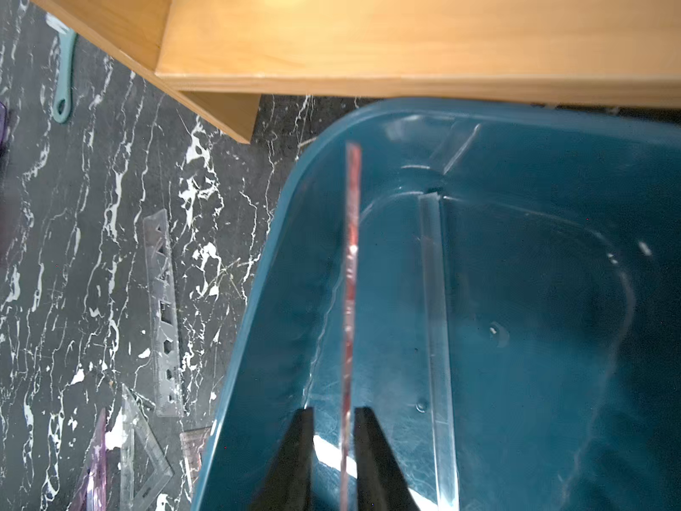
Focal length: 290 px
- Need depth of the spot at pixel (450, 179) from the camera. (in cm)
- 15.1 cm
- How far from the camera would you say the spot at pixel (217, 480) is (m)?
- 0.134 m
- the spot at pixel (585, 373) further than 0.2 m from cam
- no
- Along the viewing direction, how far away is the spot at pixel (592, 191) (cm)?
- 11.3 cm
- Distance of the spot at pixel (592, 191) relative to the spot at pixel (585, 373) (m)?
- 0.077 m
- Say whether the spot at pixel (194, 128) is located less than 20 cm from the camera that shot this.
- no
